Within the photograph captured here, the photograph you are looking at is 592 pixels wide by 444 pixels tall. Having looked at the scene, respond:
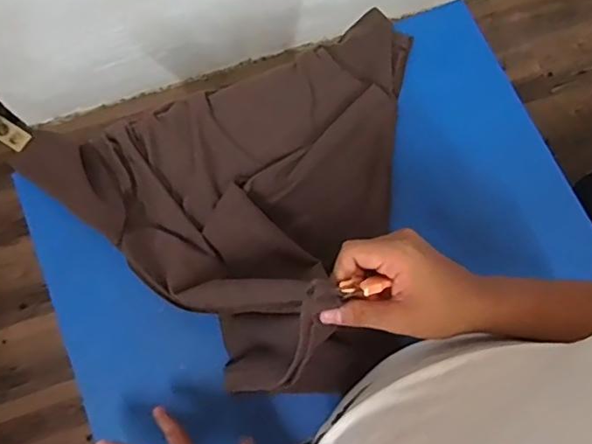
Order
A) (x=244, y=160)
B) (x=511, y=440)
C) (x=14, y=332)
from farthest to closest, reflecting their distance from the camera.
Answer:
(x=14, y=332)
(x=244, y=160)
(x=511, y=440)

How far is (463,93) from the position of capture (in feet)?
2.65

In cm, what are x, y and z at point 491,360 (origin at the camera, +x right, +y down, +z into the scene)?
(14.1, 10.0, 40.0)

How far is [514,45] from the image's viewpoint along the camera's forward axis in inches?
67.83

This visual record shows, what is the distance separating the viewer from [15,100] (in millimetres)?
1610

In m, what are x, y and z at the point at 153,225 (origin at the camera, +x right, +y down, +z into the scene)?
(-0.186, 0.005, 0.777)

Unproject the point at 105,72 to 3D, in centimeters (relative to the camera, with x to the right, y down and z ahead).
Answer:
(-52.0, -41.0, 164.4)

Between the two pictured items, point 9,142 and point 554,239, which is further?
point 9,142

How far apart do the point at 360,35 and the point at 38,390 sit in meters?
1.25

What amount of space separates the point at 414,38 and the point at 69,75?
43.39 inches

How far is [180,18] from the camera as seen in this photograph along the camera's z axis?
4.845 ft

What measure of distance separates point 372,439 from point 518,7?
65.54 inches

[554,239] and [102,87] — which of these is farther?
[102,87]

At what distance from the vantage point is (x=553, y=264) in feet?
2.36

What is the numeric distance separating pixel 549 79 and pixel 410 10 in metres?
0.46

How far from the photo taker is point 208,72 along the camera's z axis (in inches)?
66.02

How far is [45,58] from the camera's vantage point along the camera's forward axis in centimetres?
152.4

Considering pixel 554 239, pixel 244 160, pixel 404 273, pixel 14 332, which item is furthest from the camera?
pixel 14 332

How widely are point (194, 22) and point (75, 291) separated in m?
0.96

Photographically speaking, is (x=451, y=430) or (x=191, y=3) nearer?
(x=451, y=430)

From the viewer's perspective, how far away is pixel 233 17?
155.0 centimetres

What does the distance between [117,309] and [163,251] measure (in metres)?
0.11

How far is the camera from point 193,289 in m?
0.69
